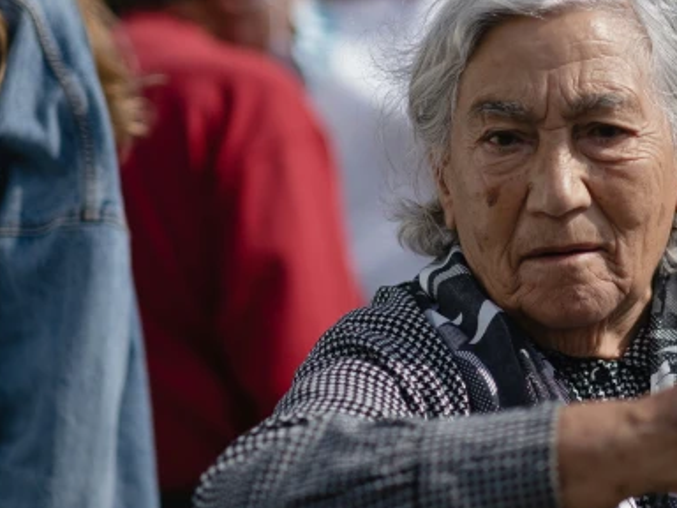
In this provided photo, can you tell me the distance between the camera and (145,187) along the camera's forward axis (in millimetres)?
3834

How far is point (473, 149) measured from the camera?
2516 millimetres

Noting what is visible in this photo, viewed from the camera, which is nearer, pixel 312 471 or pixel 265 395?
pixel 312 471

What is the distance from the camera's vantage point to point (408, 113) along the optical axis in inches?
107

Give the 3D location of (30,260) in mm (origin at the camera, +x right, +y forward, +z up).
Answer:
(-459, 2785, -9)

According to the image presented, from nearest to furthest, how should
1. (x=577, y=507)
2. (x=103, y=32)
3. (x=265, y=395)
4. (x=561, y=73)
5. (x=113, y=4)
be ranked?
(x=577, y=507) → (x=561, y=73) → (x=103, y=32) → (x=265, y=395) → (x=113, y=4)

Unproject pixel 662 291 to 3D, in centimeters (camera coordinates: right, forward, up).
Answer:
(46, 257, -5)

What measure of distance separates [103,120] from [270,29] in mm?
1639

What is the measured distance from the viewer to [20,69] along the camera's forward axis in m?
2.84

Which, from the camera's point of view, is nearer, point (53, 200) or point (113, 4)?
point (53, 200)

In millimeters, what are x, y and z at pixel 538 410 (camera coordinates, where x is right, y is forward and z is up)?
(221, 2018, -172)

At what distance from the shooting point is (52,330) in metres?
2.77

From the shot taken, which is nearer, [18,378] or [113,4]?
[18,378]

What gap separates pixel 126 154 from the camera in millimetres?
3549

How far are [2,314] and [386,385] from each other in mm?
721

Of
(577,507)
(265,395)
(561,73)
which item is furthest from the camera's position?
(265,395)

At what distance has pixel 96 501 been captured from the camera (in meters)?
2.77

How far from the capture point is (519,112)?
247 cm

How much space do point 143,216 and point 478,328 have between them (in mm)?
1528

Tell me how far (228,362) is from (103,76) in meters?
0.89

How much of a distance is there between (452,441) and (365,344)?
0.40m

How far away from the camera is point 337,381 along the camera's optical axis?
2.31 metres

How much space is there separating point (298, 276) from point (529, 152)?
1.29 metres
